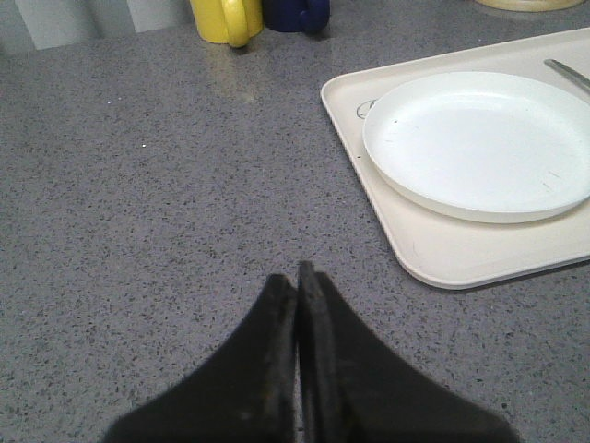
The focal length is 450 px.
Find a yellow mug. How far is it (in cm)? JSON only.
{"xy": [230, 22], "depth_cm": 52.1}
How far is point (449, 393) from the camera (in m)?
0.07
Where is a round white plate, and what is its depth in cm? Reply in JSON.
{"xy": [480, 147], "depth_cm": 36.9}
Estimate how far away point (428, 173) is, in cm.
35.2
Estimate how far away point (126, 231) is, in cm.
34.3
